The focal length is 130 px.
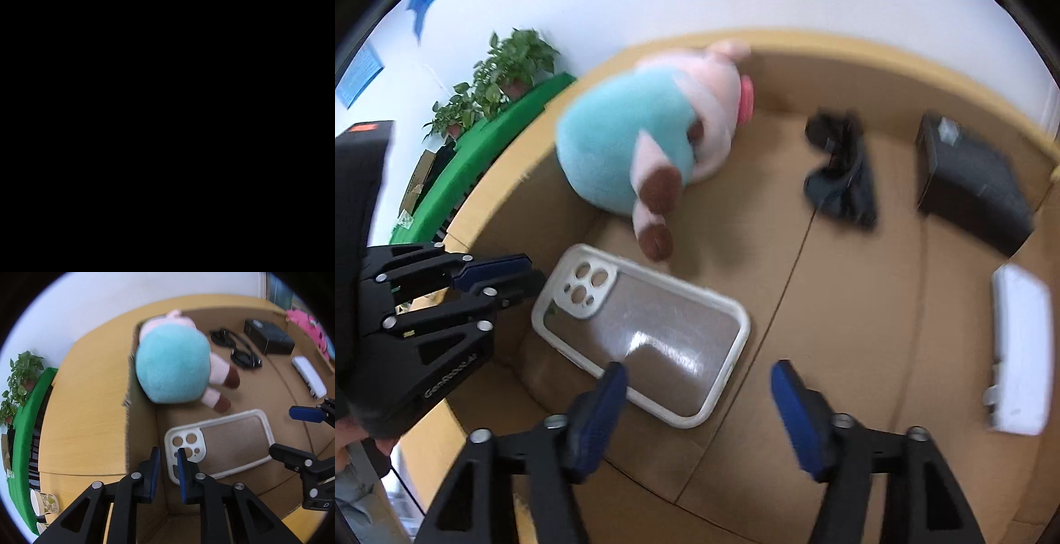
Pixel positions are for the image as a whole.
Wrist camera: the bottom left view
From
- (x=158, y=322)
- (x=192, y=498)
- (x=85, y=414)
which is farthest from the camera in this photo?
(x=85, y=414)

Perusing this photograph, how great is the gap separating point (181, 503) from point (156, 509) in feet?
0.136

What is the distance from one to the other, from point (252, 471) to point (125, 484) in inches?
6.11

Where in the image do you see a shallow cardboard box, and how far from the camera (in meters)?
(142, 429), 0.134 meters

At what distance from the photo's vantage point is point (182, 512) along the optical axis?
133mm

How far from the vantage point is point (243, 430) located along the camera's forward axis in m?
0.157

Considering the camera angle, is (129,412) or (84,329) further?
(84,329)

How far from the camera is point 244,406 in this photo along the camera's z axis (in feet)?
0.557

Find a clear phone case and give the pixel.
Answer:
(234,439)

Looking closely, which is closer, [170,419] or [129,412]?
[129,412]

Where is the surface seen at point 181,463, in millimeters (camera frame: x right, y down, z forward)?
(10, 35, 95)

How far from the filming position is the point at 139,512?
0.082 m

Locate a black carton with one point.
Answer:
(268, 335)

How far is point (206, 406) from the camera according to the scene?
18.3cm

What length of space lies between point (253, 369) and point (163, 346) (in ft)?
0.607

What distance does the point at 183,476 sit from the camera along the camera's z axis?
0.261 ft

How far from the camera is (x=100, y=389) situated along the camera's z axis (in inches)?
10.41

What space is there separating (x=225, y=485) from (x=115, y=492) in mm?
71

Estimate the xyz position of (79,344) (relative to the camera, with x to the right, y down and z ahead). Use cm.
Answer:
(-50.4, -41.5, 50.9)

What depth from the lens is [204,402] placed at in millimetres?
151
